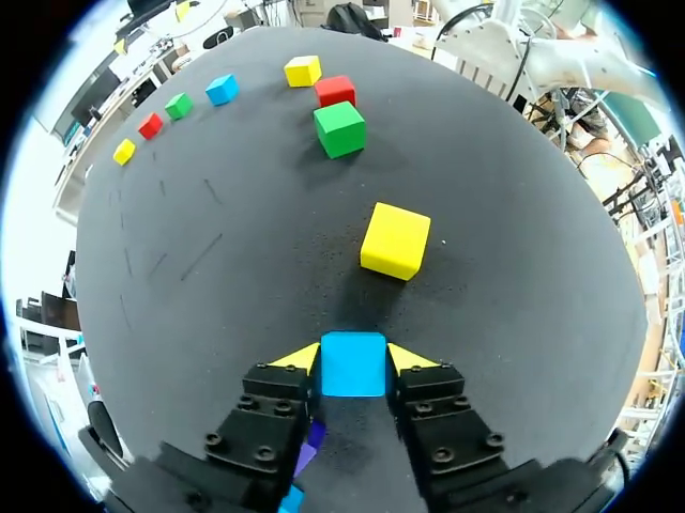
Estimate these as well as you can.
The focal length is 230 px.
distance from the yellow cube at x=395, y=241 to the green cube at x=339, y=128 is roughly 8.9 cm
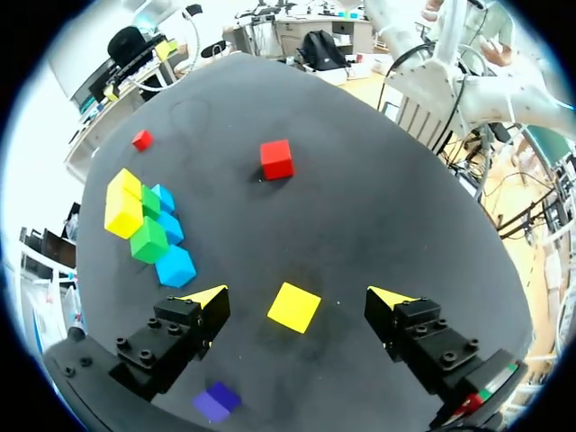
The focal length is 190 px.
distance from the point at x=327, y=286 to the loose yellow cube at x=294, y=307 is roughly 4.3 cm
